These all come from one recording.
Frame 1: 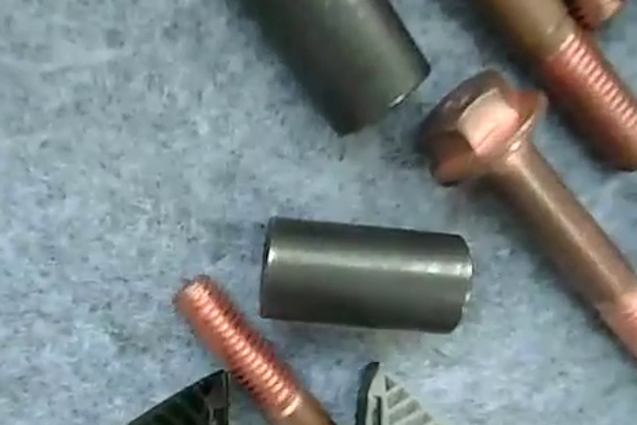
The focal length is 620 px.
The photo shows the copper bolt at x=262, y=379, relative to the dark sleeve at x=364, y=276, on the left.
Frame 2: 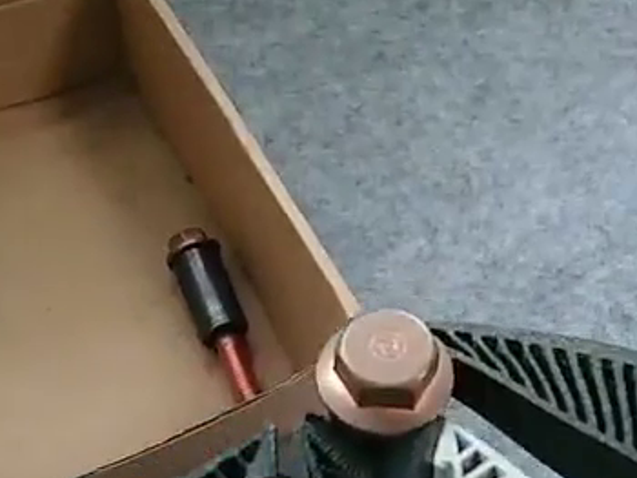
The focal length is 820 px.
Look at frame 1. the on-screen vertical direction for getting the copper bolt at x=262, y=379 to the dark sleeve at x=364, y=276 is up
